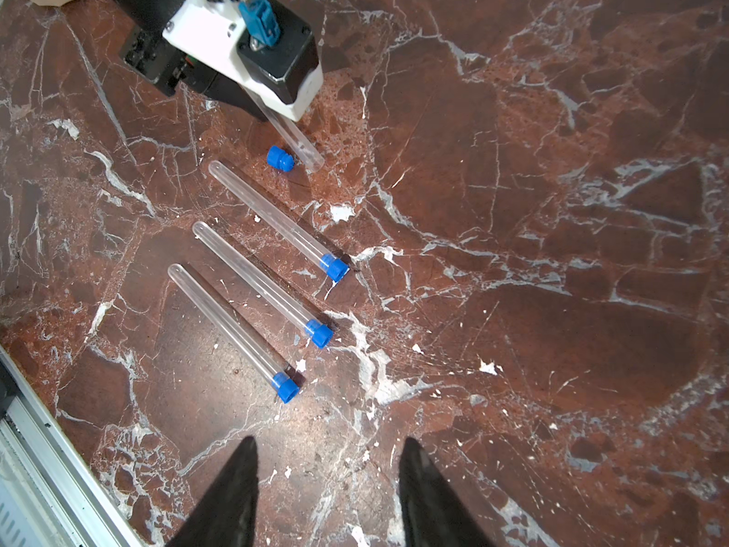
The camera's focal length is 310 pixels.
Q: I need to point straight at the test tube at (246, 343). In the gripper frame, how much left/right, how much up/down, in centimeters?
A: 7.3 cm left, then 8.7 cm down
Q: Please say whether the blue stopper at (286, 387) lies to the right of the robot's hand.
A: No
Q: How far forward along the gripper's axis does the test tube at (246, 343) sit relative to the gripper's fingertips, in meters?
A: 0.158 m
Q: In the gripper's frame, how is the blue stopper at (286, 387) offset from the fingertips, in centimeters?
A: 3.4 cm left, then 9.9 cm down, then 12.2 cm forward
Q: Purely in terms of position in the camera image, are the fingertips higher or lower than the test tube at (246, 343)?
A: Lower
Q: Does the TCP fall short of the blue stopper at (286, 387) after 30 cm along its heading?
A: No
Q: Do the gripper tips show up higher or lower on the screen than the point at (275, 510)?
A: Higher
